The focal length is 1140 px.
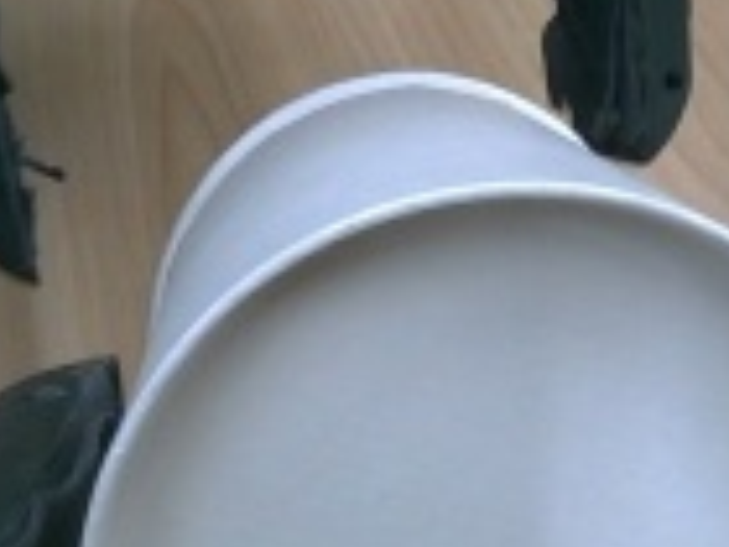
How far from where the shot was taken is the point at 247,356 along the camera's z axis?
70mm

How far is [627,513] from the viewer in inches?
2.82

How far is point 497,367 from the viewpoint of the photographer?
0.070 metres

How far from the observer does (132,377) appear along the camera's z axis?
0.827ft

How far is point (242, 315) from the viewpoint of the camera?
69 mm

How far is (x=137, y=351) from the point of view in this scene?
0.837ft

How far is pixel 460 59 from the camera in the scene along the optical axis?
298 millimetres

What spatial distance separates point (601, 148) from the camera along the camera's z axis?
168 mm

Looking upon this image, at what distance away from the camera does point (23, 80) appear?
0.325 m

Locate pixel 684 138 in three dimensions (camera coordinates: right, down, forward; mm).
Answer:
(75, -31, 268)

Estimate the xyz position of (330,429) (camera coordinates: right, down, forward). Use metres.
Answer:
(-0.002, 0.010, 0.070)

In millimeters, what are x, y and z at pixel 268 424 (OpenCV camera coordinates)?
(-6, 10, 71)
